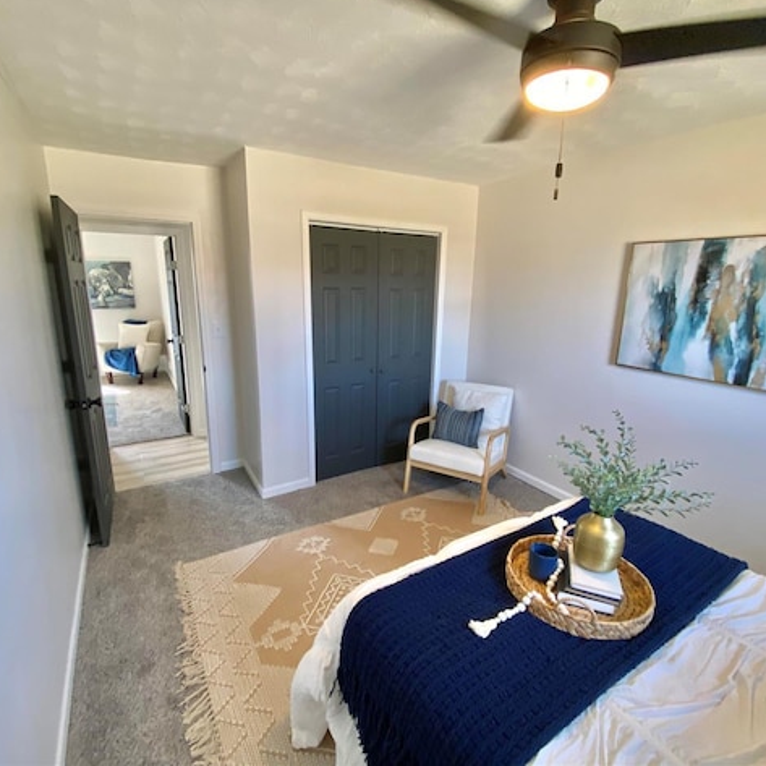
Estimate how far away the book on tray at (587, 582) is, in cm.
125.6
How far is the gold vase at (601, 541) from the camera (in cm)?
128.6
